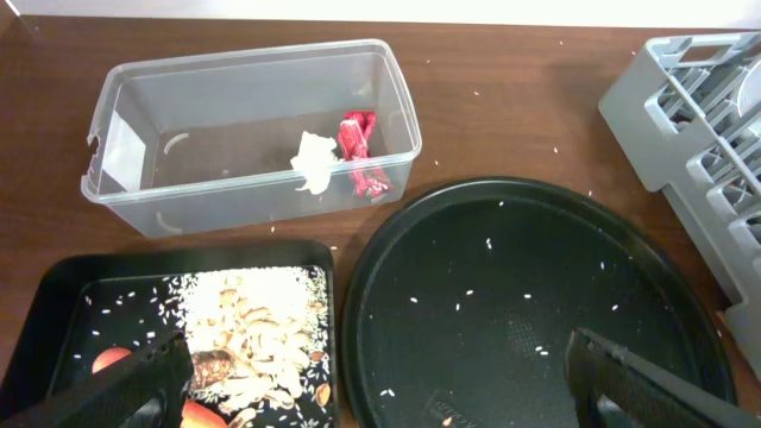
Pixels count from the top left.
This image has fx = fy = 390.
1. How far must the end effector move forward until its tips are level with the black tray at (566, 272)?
27.6 centimeters.
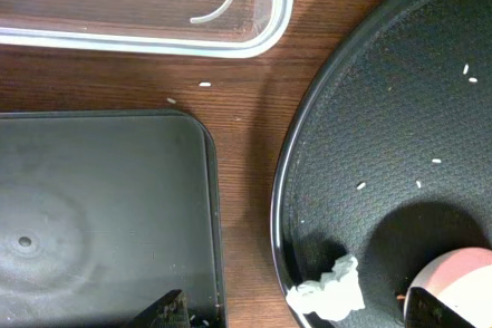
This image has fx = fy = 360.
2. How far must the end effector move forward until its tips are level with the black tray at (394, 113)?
17.4 centimeters.
